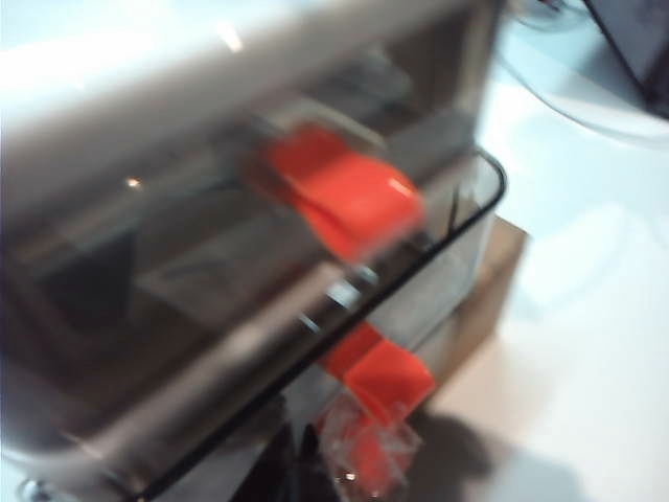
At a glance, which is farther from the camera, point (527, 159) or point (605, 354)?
point (527, 159)

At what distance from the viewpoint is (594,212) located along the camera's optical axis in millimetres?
390

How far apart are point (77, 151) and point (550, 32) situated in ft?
2.28

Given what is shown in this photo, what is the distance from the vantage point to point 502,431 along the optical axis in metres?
0.27

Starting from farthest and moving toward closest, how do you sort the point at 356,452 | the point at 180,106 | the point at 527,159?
1. the point at 527,159
2. the point at 356,452
3. the point at 180,106

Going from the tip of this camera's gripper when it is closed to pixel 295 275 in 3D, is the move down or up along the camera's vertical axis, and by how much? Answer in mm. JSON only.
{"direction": "up", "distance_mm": 33}

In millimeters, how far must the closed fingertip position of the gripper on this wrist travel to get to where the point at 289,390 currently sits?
17

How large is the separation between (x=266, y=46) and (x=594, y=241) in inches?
14.55

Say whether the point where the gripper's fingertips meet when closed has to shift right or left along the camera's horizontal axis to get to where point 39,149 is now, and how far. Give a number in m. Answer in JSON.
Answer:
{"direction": "left", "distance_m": 0.021}

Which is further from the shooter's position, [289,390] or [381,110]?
[289,390]

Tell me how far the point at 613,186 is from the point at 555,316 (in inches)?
6.34

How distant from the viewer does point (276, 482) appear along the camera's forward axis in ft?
0.26

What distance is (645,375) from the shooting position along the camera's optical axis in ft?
0.96

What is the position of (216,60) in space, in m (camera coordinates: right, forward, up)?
(-0.015, 0.057, 0.023)

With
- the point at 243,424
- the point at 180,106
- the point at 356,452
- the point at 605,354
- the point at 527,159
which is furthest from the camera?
the point at 527,159

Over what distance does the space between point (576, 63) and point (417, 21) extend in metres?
0.58

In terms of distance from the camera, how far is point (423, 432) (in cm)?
27.0

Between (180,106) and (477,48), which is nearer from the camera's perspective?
(180,106)

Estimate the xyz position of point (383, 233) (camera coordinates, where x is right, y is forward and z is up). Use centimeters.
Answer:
(0.6, 7.7, 0.3)

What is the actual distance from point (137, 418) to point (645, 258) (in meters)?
0.38

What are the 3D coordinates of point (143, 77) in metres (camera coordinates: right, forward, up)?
(-0.022, 0.053, 0.019)

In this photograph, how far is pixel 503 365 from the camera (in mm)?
298

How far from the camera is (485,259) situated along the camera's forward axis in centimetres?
23.8

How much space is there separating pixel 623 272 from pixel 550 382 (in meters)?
0.12

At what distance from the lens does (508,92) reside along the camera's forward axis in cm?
52.0

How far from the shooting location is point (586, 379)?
0.953 ft

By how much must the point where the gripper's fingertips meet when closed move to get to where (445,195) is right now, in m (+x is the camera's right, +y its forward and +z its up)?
(0.035, 0.022, 0.052)
